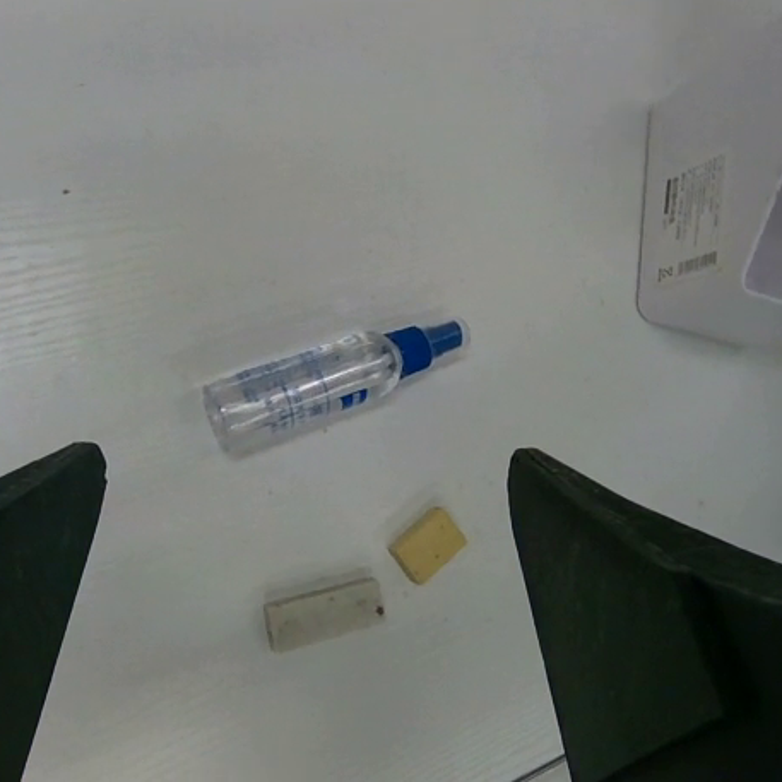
In the real world, how wide is the beige eraser block near (433, 538)? I need it in centimeters. Answer: 3.3 centimetres
How far from the white plastic box near (762, 226) is the beige eraser block near (433, 538)? I need it in centimeters. Answer: 21.6 centimetres
Let me know the depth of the beige eraser block near (433, 538). I need it in centimeters. Answer: 31.9 centimetres
depth of the white plastic box
I need it in centimeters. Answer: 31.6 centimetres
